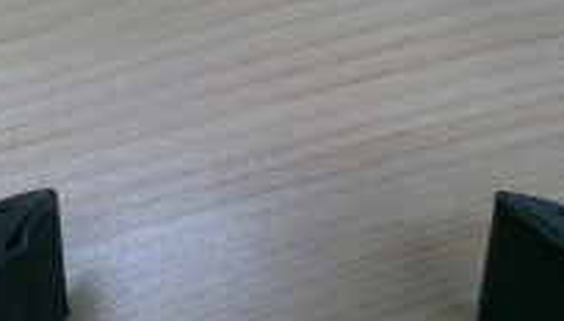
What's the camera's distance to pixel (311, 231)? [metres] Pixel (311, 231) sits about 0.114 metres away.
What's the depth to pixel (526, 314)? [metres] About 0.084 metres from the camera.
Estimate the camera's range to pixel (366, 131). [metres] Maybe 0.127 metres.
Is pixel (355, 172) in excess of 0.08 metres from the lens? Reply YES or NO. YES.
Do you think pixel (554, 192) or pixel (31, 280) is closer to the camera? Pixel (31, 280) is closest.
Estimate the camera's range to pixel (9, 145). [metres] It's about 0.117 metres away.
I'm wondering how far pixel (31, 280) is from pixel (355, 172). [metres] My estimate is 0.068 metres.
